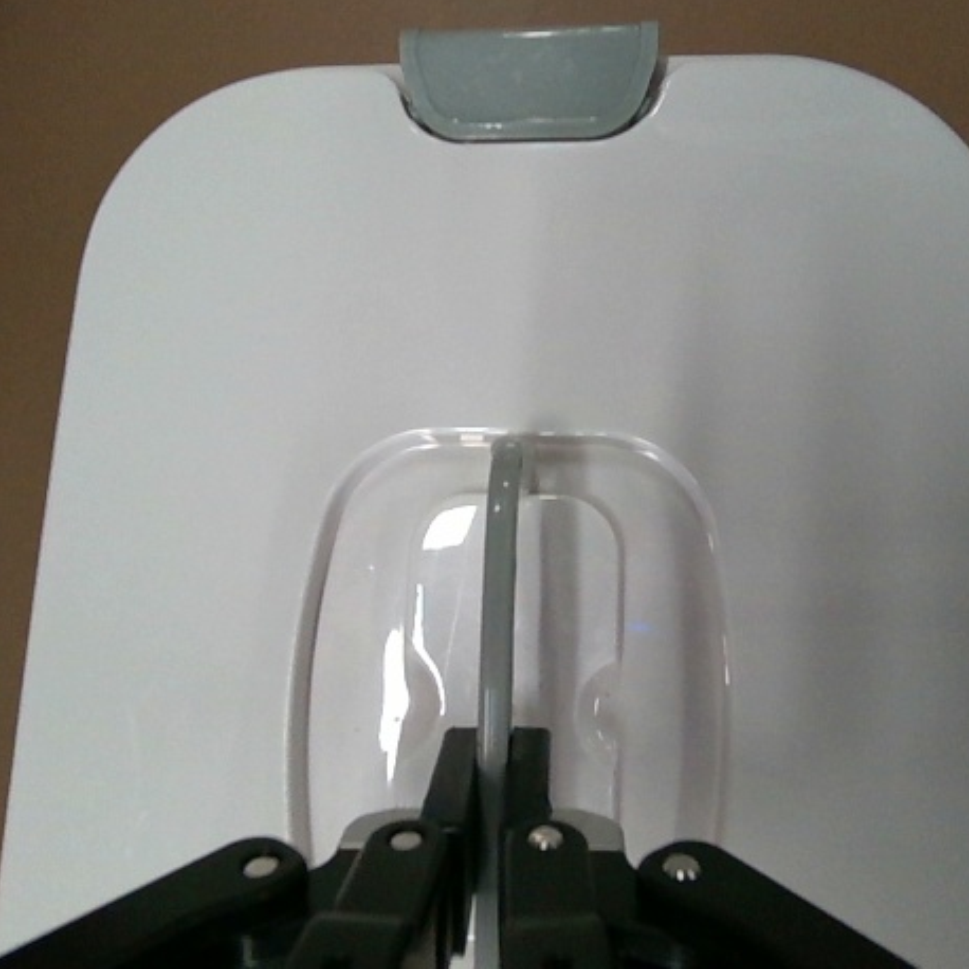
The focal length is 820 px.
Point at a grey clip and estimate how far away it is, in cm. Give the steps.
Position in the image: (555, 81)
Endpoints: (408, 87), (653, 80)
Size in the image = sqrt((653 - 408)^2 + (87 - 80)^2) = 245 px
Physical size ≈ 6.0 cm
Distance from the camera = focal length * physical size / size in the image = 820 * 6.0 / 245 = 20.1 cm
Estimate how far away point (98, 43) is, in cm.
39.5
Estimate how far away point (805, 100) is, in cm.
19.7
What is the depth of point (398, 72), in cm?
20.6
